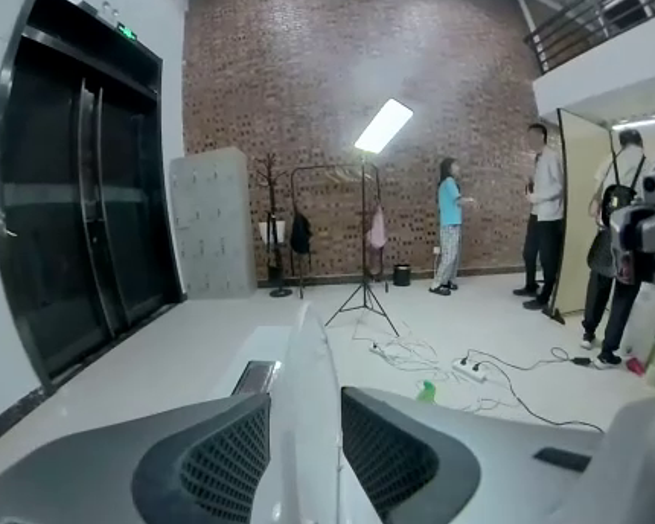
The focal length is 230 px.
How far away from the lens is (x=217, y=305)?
2518 mm

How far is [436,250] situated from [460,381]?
219.8 centimetres

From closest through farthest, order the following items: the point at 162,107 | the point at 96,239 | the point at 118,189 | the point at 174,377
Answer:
the point at 174,377
the point at 96,239
the point at 118,189
the point at 162,107

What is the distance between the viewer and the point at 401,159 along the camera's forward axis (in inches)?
110.23

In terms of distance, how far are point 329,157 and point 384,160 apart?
68.8 cm

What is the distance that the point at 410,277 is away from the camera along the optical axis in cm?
287.7

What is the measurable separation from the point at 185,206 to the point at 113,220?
864 mm

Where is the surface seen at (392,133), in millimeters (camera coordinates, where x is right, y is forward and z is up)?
(466, 1527, 915)

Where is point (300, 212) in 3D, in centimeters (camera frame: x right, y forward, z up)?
(-33.6, 292.1, 63.9)

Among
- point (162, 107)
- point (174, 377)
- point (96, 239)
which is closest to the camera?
point (174, 377)

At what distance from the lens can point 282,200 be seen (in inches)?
113.40

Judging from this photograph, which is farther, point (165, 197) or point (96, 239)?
point (165, 197)

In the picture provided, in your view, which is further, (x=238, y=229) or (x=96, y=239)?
(x=238, y=229)

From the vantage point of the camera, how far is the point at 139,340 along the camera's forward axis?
1662mm

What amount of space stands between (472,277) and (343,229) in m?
1.924

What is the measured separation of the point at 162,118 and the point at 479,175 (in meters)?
4.161

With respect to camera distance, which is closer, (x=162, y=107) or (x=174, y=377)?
(x=174, y=377)

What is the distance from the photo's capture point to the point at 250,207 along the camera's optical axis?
2.893 meters

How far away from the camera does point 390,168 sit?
2.822 metres

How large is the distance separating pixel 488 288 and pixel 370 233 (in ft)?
5.195

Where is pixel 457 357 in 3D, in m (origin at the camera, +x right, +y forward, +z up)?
(0.856, 1.333, -0.603)

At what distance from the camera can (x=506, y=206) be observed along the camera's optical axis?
9.594ft

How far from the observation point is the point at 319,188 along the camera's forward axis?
9.387 ft
